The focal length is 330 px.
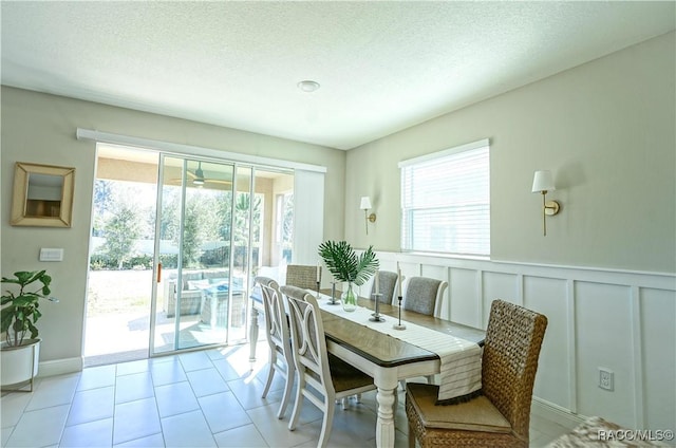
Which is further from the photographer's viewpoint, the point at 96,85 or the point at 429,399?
the point at 96,85

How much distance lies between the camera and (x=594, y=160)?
241 centimetres

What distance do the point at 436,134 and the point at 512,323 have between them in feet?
8.03

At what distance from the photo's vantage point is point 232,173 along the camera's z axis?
4.19 metres

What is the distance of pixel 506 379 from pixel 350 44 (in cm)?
229

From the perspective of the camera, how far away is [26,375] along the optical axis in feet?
9.03

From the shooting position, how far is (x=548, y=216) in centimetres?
265

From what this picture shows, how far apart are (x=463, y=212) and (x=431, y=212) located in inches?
15.9

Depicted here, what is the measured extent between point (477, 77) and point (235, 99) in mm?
2261

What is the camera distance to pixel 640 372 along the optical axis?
213 centimetres

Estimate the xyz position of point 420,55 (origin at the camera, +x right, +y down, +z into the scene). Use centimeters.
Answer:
(61, -124, 244)

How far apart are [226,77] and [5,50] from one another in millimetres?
1563

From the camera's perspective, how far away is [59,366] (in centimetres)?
317

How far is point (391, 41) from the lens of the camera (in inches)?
89.8

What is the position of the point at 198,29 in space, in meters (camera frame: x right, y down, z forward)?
(-0.92, -1.28, 2.18)

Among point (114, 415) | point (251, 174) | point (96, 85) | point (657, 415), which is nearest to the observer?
point (657, 415)

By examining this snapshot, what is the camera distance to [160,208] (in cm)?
373

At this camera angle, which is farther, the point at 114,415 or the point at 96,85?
the point at 96,85

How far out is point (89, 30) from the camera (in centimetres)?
222

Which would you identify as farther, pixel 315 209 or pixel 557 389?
pixel 315 209

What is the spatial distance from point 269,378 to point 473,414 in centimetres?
170

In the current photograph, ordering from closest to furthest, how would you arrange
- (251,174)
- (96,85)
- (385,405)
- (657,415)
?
(385,405), (657,415), (96,85), (251,174)

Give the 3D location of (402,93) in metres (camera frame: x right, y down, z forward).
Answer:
(0.61, -1.22, 3.10)
